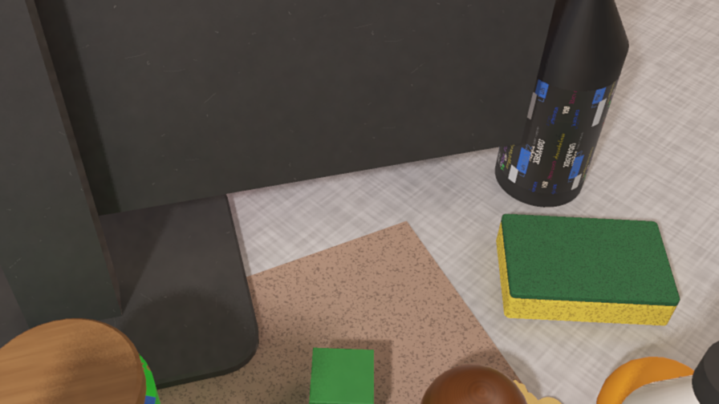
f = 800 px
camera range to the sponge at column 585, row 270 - 526mm
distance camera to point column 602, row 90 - 529mm
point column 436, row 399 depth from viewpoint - 429mm
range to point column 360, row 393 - 447mm
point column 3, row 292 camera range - 518mm
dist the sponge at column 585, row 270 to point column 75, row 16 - 347mm
